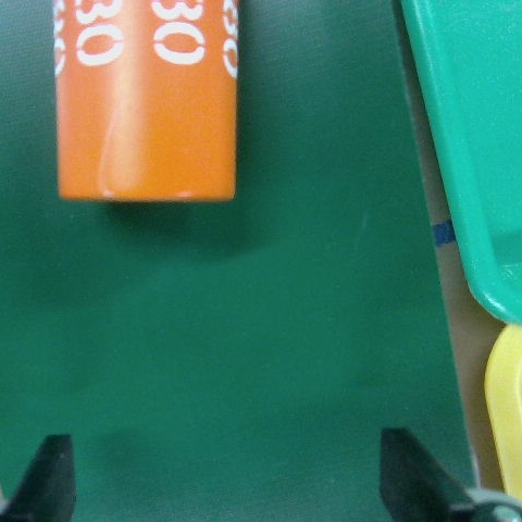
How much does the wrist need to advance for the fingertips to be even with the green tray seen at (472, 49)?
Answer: 6.4 cm
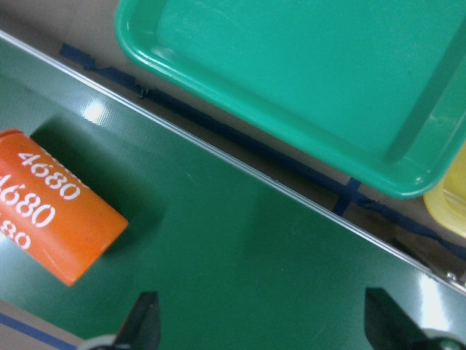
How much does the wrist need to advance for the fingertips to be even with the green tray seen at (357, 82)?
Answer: 10.4 cm
